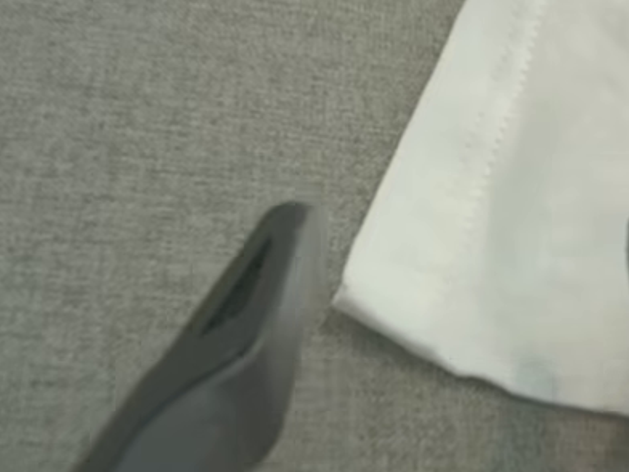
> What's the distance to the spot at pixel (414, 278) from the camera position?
0.128 metres
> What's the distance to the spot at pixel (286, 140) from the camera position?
0.142 metres
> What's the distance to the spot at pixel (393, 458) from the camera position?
0.119 metres
